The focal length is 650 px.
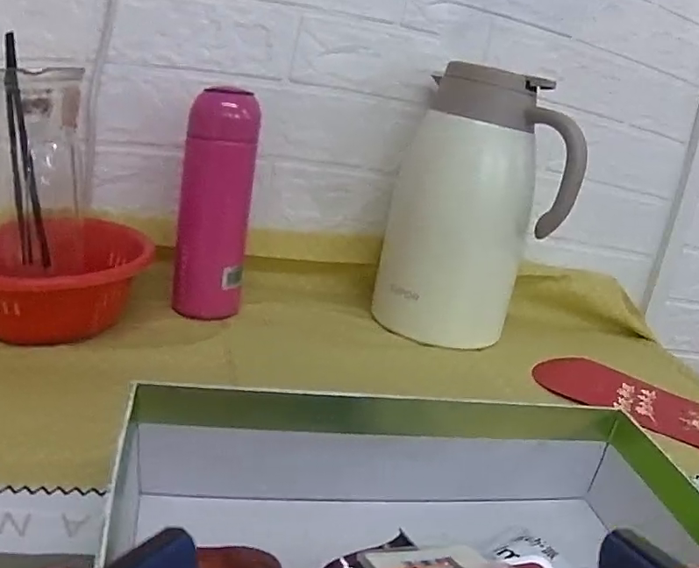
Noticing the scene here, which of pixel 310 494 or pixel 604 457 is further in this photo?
pixel 604 457

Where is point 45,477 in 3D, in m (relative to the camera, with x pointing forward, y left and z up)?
(0.326, 0.173, -0.101)

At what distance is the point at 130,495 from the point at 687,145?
0.74m

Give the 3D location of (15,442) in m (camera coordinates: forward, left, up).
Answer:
(0.350, 0.204, -0.088)

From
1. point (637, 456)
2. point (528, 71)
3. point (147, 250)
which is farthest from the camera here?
point (528, 71)

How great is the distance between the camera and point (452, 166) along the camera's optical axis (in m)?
0.56

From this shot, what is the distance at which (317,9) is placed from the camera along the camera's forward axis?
0.59 m

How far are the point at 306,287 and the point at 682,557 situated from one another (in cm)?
45.1

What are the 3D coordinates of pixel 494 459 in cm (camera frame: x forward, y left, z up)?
(35.8, -8.3, -10.0)

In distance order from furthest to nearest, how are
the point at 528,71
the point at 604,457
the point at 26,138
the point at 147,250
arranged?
the point at 528,71 > the point at 147,250 > the point at 26,138 > the point at 604,457

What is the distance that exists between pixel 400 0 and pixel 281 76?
13.9 cm

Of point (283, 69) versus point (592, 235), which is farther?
point (592, 235)

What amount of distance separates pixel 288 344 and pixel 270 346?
18 mm

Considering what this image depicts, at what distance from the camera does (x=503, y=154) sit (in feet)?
1.83

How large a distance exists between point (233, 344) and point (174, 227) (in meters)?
0.16

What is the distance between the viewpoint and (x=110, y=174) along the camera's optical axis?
601 mm

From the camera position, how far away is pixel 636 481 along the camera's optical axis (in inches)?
13.30

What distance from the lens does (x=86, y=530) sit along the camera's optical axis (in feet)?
0.96

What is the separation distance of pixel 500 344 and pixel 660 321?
0.32 m

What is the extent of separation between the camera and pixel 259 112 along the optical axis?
21.39 inches

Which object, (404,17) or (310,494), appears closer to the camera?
(310,494)

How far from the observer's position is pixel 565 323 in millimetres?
719

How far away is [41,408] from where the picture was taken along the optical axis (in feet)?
1.28
